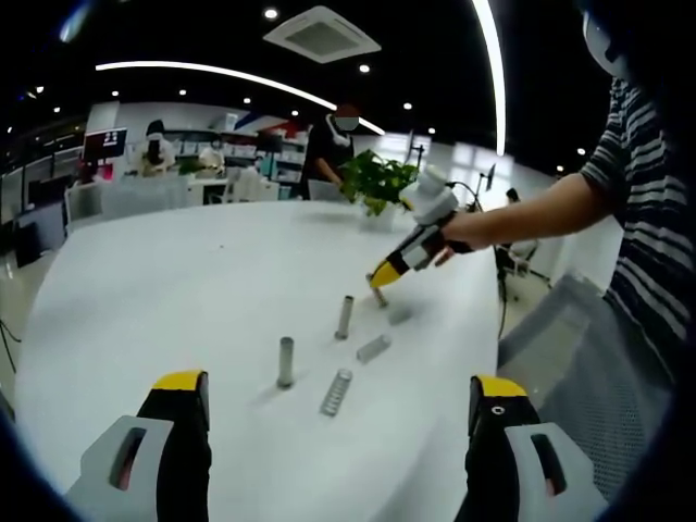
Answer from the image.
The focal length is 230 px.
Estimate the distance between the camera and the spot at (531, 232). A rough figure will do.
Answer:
25 cm
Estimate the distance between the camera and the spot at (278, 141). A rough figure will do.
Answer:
337 cm
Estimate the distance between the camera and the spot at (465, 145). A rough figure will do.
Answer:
375 cm
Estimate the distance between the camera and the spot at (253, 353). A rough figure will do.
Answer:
23 cm
